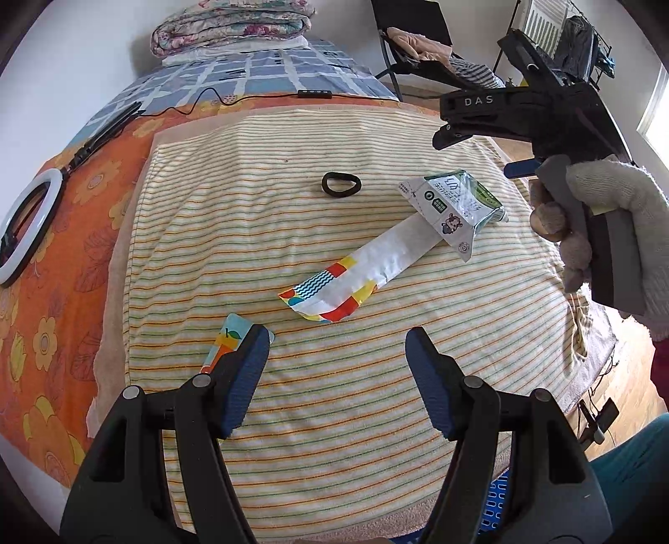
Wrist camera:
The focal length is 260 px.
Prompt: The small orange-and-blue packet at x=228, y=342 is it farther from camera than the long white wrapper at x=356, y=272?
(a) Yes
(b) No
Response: b

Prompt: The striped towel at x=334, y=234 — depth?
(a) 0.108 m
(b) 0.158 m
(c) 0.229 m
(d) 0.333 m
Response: c

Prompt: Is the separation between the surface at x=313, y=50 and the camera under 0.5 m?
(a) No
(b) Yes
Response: a

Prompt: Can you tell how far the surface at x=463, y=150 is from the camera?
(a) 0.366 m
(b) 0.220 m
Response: a

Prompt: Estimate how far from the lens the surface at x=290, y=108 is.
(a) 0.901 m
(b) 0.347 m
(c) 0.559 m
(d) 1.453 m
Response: b

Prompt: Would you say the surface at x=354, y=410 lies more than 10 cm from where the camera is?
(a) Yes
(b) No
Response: a

